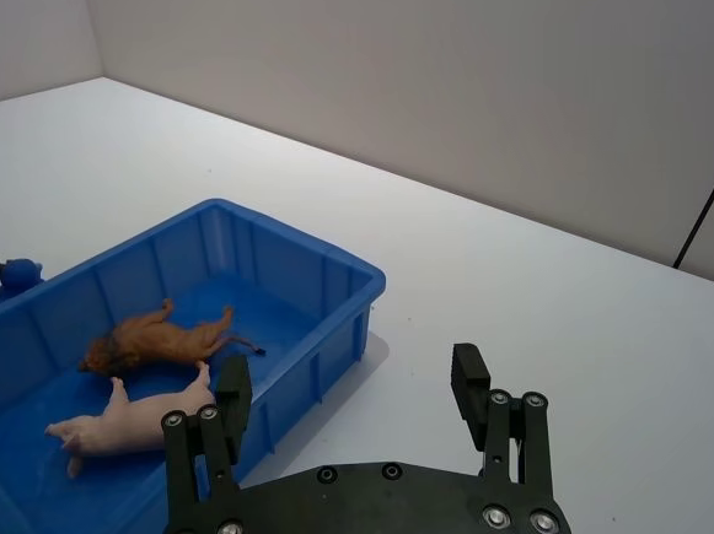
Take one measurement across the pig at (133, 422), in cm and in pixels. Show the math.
Physical size: about 4.7 cm
Endpoints: (120, 378), (142, 451)
Size in the image = sqrt((142 - 120)^2 + (451 - 378)^2) = 76 px
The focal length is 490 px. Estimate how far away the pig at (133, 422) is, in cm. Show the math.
Distance = focal length * physical size / size in the image = 490 * 4.7 / 76 = 30.3 cm
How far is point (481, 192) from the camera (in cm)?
56.6
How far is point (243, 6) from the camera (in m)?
0.65
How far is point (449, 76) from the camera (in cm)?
52.5
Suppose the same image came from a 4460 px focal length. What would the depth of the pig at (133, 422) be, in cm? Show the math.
Distance = focal length * physical size / size in the image = 4460 * 4.7 / 76 = 275.8 cm
